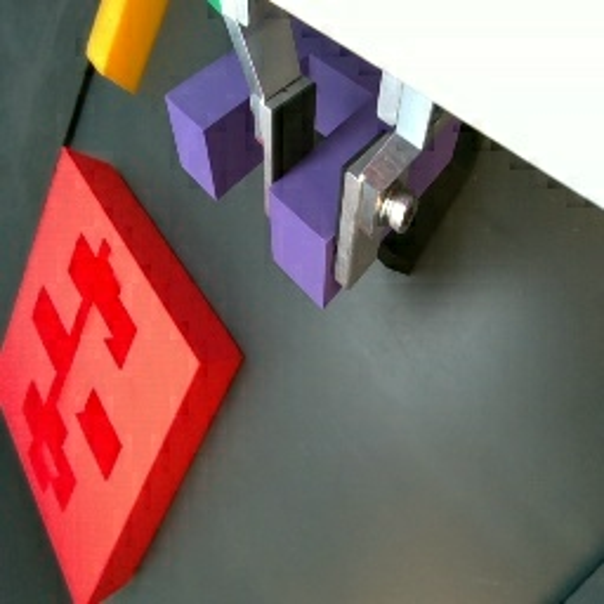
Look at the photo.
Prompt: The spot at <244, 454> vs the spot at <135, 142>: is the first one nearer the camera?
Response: yes

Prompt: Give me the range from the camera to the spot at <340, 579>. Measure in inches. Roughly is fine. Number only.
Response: 10

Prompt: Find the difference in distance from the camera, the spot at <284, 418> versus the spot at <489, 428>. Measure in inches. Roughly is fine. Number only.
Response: 3

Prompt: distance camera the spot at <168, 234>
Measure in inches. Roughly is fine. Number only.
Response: 14

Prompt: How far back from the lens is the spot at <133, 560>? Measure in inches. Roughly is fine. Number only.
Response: 14

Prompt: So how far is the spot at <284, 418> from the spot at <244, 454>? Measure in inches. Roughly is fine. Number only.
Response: 2

